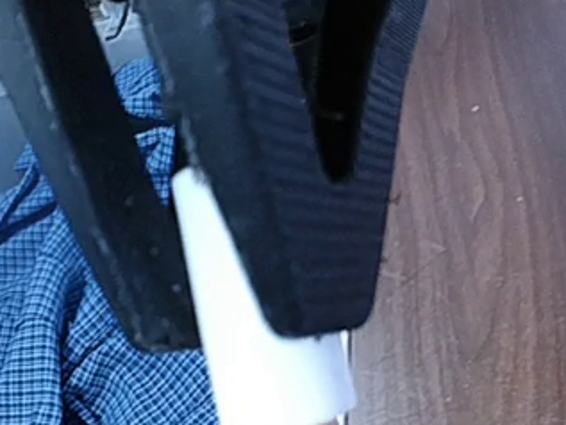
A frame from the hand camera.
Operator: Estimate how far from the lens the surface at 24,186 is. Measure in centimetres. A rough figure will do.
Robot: It's roughly 49 cm from the lens.
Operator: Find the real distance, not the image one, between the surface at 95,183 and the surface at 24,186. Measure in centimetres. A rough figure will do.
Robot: Estimated: 48 cm.
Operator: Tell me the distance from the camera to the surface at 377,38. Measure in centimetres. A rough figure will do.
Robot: It's 7 cm away.
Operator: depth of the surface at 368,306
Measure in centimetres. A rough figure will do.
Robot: It's 6 cm away.
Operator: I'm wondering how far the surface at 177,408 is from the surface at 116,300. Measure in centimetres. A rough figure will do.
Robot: ~32 cm
